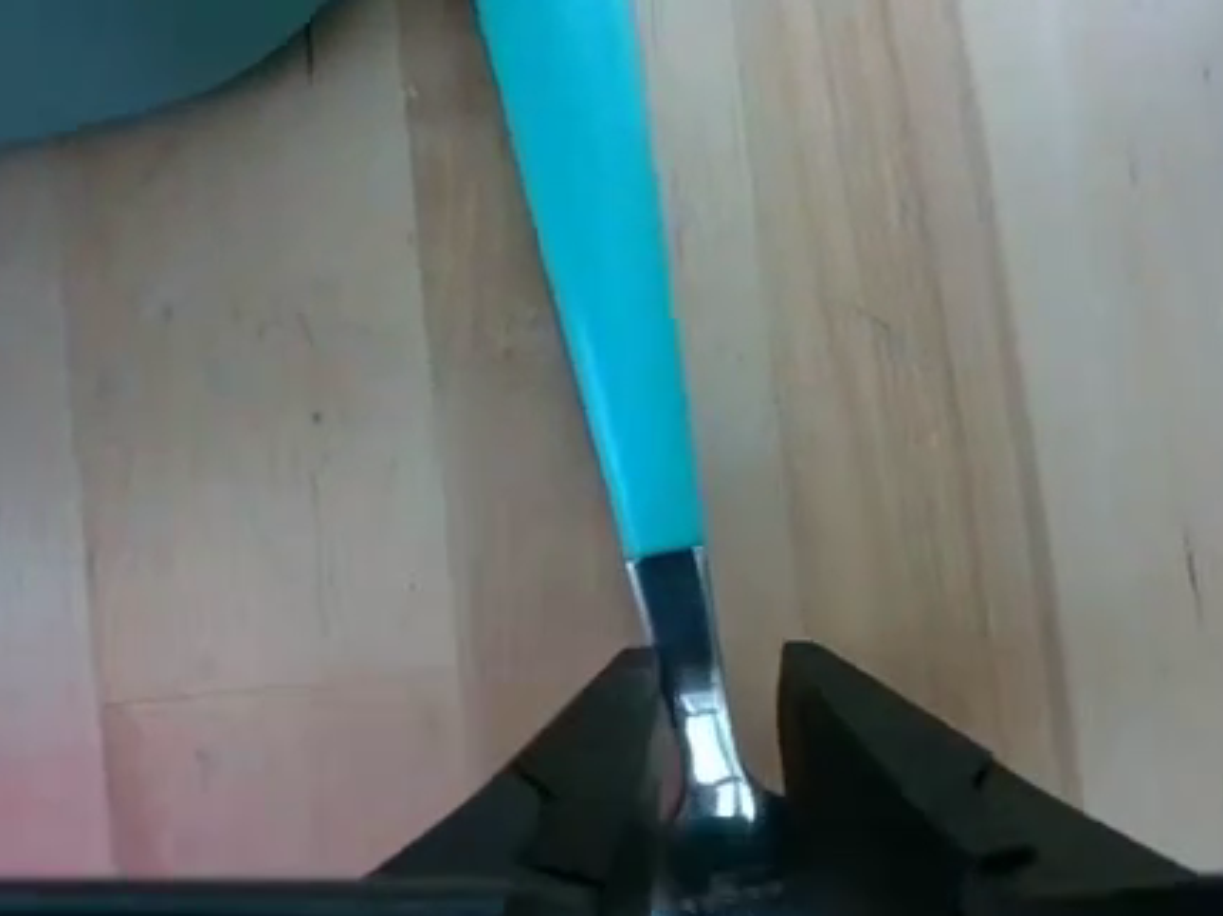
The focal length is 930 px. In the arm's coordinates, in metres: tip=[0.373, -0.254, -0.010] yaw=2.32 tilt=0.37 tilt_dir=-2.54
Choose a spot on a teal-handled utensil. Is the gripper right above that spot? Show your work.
Teal-handled utensil: at (584, 257)
Where the gripper would land: (721, 681)
Offset right in the image ≈ -0.016 m
Offset up in the image ≈ 0.048 m
Image right, in the arm's axes = (cos(yaw), sin(yaw)) = (cos(2.32), sin(2.32)) = (-0.681, 0.732)
Image up, in the arm's axes = (-sin(yaw), cos(yaw)) = (-0.732, -0.681)
Move = offset right × image right + offset up × image up = -0.016 × (-0.681, 0.732) + 0.048 × (-0.732, -0.681) = (-0.024, -0.044) m
New position = tip + move = (0.373, -0.254) + (-0.024, -0.044) = (0.349, -0.298) m
Distance to move = √((-0.024)² + (-0.044)²) = 0.050 m
Lined up (within 0.02 m)? 0.050 ≥ 0.02, so no
